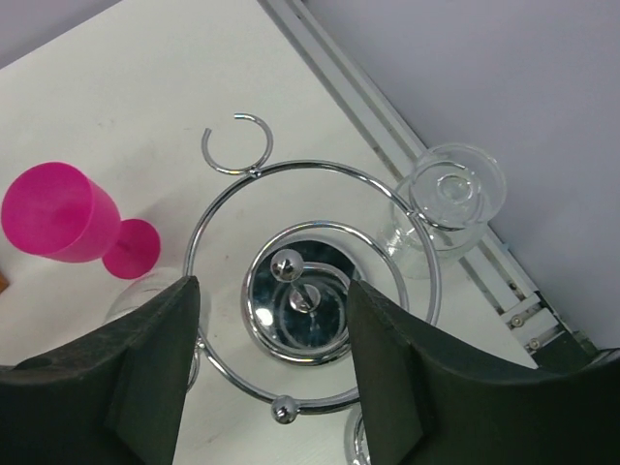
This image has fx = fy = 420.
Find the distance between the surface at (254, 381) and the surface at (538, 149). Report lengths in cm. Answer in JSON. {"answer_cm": 37.2}
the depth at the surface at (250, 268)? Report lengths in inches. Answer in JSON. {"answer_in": 19.0}
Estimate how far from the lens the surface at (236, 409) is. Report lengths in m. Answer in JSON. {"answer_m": 0.448}
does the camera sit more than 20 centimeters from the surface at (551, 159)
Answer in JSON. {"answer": true}
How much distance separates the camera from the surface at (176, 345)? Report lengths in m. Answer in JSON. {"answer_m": 0.112}
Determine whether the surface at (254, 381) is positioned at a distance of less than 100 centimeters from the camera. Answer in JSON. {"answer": true}
